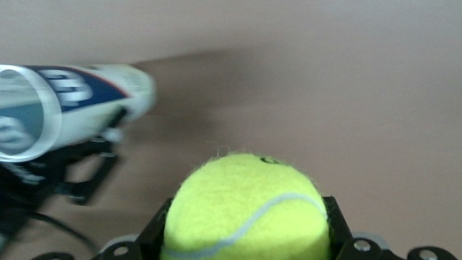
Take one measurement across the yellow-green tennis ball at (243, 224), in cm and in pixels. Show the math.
True size: about 5.9 cm
Edge pixels: (165, 224), (327, 224)
Size in the image = 327 - 165 = 162 px
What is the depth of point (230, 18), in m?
0.443
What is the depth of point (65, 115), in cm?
26.7
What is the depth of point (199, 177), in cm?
12.9
